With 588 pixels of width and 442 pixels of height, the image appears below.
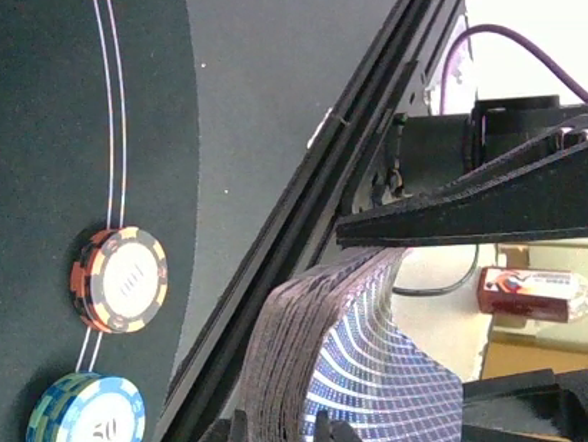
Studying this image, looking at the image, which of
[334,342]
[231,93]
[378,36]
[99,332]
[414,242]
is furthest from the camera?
[378,36]

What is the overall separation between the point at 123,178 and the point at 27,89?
49 millimetres

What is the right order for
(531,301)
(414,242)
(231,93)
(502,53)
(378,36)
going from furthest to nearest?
1. (531,301)
2. (502,53)
3. (378,36)
4. (231,93)
5. (414,242)

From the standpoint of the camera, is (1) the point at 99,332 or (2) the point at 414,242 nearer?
(2) the point at 414,242

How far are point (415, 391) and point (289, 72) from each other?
231 millimetres

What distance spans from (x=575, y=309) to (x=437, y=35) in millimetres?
419

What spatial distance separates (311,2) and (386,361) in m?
0.273

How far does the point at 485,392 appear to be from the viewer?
0.166 meters

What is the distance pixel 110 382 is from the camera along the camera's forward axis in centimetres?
19.3

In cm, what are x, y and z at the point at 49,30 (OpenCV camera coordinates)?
(-8.2, -6.4, 18.9)

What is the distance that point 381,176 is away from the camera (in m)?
0.439

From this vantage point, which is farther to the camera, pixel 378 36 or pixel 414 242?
pixel 378 36

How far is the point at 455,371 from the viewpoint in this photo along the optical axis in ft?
2.336

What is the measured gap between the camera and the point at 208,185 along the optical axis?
0.268 meters

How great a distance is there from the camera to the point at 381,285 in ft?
0.415

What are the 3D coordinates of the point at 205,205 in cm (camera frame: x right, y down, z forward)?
(-4.2, -0.7, 26.7)

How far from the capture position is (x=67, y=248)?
0.197m

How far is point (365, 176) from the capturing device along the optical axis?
0.405 m

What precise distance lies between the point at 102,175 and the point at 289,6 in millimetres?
175

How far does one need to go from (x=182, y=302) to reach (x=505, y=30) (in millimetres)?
362

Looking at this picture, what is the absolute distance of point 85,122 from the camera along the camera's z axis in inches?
7.99

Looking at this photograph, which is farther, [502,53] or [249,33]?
[502,53]

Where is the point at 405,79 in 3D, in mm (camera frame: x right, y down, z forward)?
(94, -119, 484)
